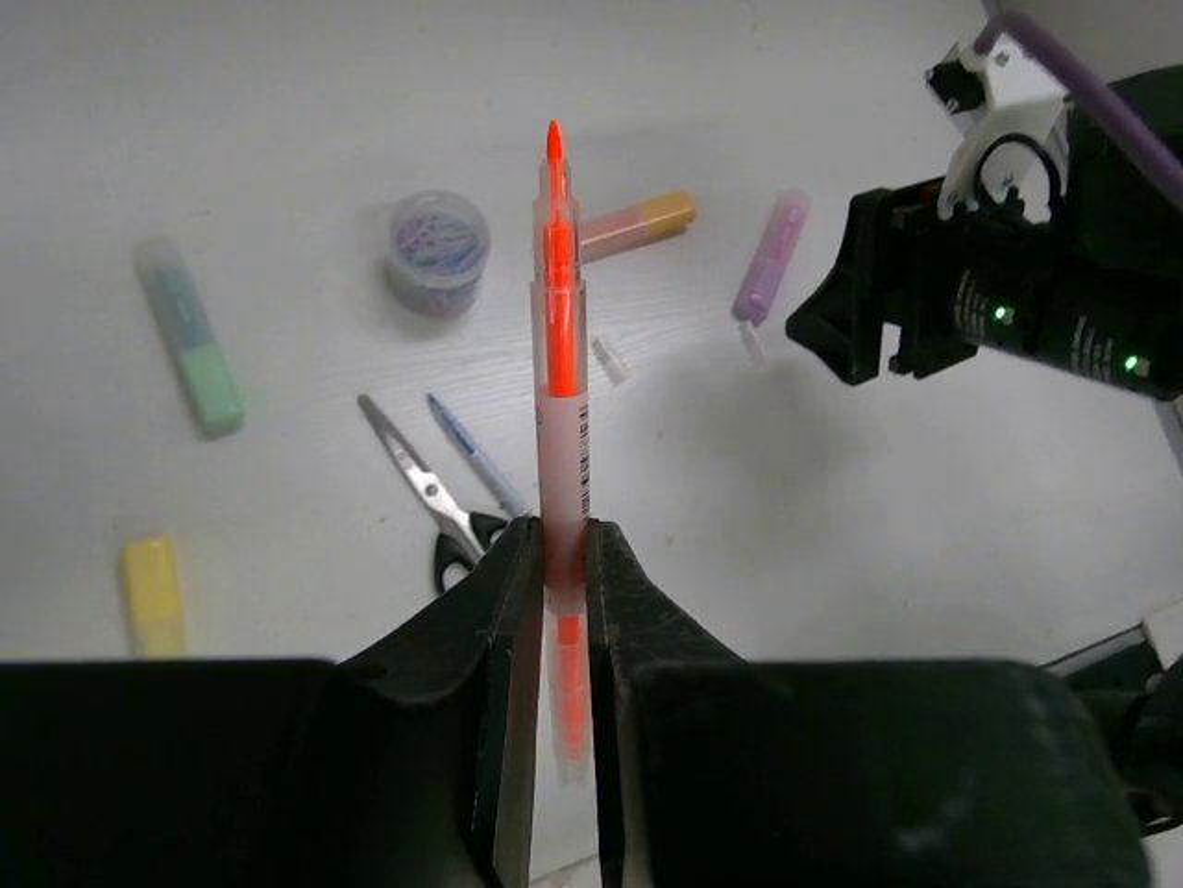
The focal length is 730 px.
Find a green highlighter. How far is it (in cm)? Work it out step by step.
Pixel: (211, 389)
Edges: (167, 344), (210, 328)
Size in pixels = √((210 - 167)² + (344 - 328)²) = 46 px
Actual size ≈ 2.4 cm
Depth = focal length × actual size / size in pixels = 730 × 2.4 / 46 = 38.1 cm
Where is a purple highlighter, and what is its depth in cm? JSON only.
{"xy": [790, 211], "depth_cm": 54.2}
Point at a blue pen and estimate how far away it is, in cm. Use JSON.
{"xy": [500, 485], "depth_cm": 43.9}
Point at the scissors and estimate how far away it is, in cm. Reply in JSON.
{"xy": [466, 537], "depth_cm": 42.6}
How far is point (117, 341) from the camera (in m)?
0.402
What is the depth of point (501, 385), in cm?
45.8
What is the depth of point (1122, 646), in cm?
54.1
